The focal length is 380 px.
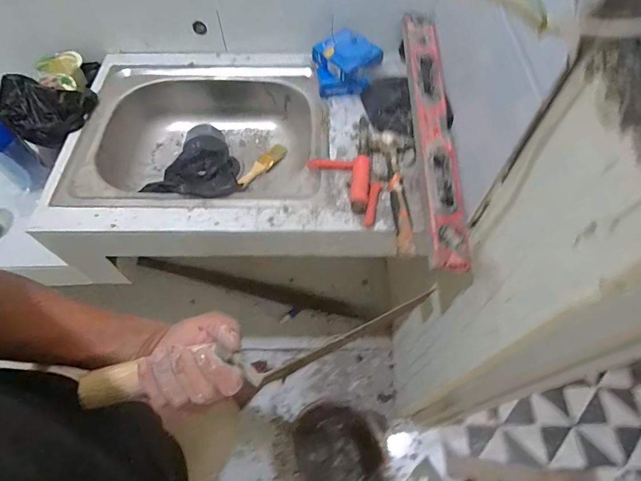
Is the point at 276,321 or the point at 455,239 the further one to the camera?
the point at 276,321

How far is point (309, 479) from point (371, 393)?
329 millimetres

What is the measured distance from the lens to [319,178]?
0.71 metres

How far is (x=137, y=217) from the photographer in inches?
26.10

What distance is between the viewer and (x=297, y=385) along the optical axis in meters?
1.34

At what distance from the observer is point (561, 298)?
0.41 metres

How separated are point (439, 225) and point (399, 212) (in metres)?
0.07

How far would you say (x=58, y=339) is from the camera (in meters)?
0.36

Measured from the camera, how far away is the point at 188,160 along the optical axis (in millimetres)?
741

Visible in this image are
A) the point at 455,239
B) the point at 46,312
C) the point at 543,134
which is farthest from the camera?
the point at 455,239

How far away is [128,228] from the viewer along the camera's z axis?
65.5 cm

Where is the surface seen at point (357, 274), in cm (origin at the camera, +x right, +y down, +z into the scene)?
(14.4, 13.1, 145.6)

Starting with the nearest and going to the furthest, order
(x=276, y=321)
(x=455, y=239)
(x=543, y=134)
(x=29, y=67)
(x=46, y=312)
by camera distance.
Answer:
(x=46, y=312)
(x=543, y=134)
(x=455, y=239)
(x=29, y=67)
(x=276, y=321)

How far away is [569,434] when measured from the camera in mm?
1344

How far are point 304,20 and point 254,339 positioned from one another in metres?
1.04

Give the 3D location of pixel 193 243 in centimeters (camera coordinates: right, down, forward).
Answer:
(-22.4, 0.6, 66.6)

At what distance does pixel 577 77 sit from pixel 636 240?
0.590ft

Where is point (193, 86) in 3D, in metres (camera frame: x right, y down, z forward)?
(-0.295, -0.359, 0.881)

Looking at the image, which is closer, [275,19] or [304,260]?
[275,19]

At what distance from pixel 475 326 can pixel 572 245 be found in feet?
0.98

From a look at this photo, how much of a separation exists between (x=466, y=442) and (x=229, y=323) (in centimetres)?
121.5

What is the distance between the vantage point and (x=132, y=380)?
347 millimetres

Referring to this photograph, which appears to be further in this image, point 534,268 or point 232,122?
point 232,122
